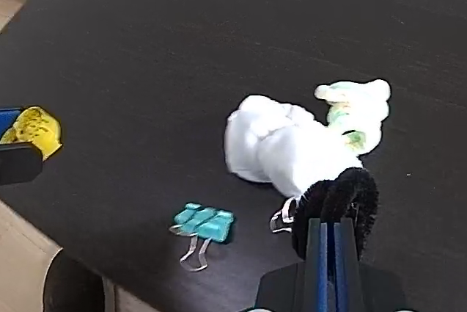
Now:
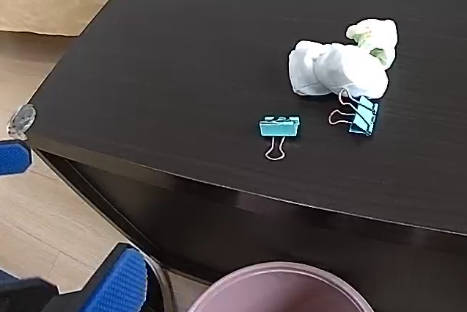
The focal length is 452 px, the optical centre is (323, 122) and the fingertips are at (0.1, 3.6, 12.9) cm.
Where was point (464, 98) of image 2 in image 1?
[465, 219]
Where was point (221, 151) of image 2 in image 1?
[127, 238]
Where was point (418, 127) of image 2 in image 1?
[392, 261]
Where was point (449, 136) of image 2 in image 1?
[433, 280]
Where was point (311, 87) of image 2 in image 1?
[252, 174]
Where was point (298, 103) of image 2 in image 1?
[236, 185]
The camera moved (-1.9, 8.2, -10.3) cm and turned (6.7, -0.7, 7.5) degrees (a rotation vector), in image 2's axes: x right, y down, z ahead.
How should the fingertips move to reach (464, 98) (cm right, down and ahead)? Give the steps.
In image 1: (465, 219)
Lens distortion: small
Without the rotation = (465, 219) rotated by (-6.7, 0.7, -7.5) degrees = (491, 256)
Shift in y = 256 - 98 = 158 px
Pixels from centre = 256 - 122 = 134 px
Depth = (focal length × move down - pixels from centre × move ahead) / shift = (452 × 8.2 - 134 × (-10.3)) / 158 = (3706.4 - (-1380.2)) / 158 = 5086.6 / 158 = 32.2 cm
Right of the camera ≈ 10.4 cm
Down from the camera ≈ -1.7 cm
Offset = (right, down, depth) - fingertips = (10.4, -1.7, 32.2) - (0.1, 3.6, 12.9) = (10.3, -5.3, 19.3) cm
Would the fingertips close on that exact spot? no
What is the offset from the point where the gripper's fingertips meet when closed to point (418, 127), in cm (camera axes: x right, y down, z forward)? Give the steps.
In image 1: (392, 261)
Lens distortion: small
Without the rotation = (392, 261) rotated by (-6.7, 0.7, -7.5) degrees = (423, 310)
Shift in y = 310 - 127 = 183 px
Pixels from centre = 310 - 122 = 188 px
Depth = (focal length × move down - pixels from centre × move ahead) / shift = (452 × 8.2 - 188 × (-10.3)) / 183 = (3706.4 - (-1936.4)) / 183 = 5642.8 / 183 = 30.8 cm
Right of the camera = (x - centre x) × depth / focal length = (418 - 323) × 30.8 / 452 = 6.5 cm
Down from the camera = (y - centre y) × depth / focal length = (127 - 122) × 30.8 / 452 = 0.3 cm
Offset = (right, down, depth) - fingertips = (6.5, 0.3, 30.8) - (0.1, 3.6, 12.9) = (6.4, -3.3, 17.9) cm
Would the fingertips close on that exact spot? no
